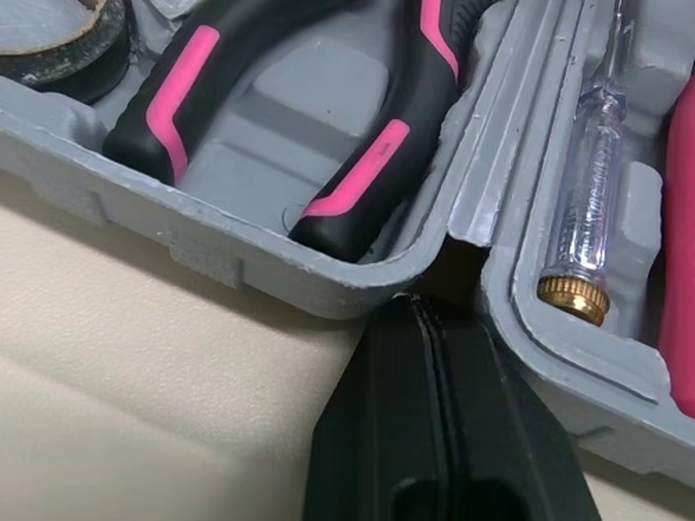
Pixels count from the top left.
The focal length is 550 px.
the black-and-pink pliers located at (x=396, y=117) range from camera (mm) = 101
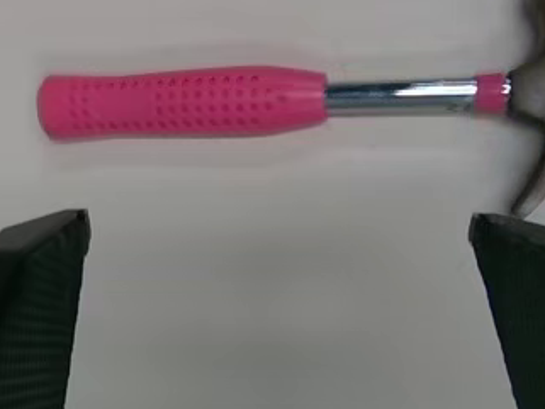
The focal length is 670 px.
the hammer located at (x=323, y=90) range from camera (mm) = 211
